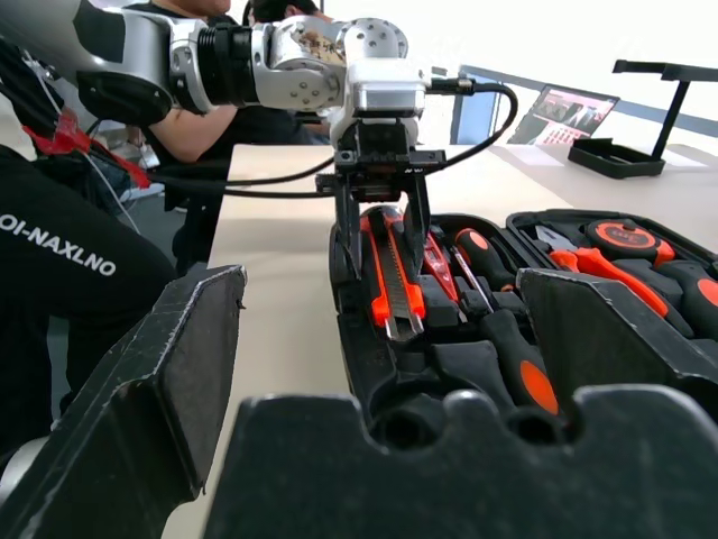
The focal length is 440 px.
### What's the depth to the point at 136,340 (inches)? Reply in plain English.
The point at 136,340 appears at a camera distance of 2.5 in.

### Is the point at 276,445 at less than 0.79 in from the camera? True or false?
False

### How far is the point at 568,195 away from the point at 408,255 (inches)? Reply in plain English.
From the point at 568,195 to the point at 408,255 it is 13.8 in.

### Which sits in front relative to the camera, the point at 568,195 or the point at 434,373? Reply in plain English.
Comparing the point at 568,195 with the point at 434,373, the nearer to the camera is the point at 434,373.

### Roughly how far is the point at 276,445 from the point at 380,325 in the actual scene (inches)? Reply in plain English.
The distance from the point at 276,445 to the point at 380,325 is 7.5 in.

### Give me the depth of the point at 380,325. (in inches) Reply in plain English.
Looking through the camera, the point at 380,325 is about 9.3 in away.

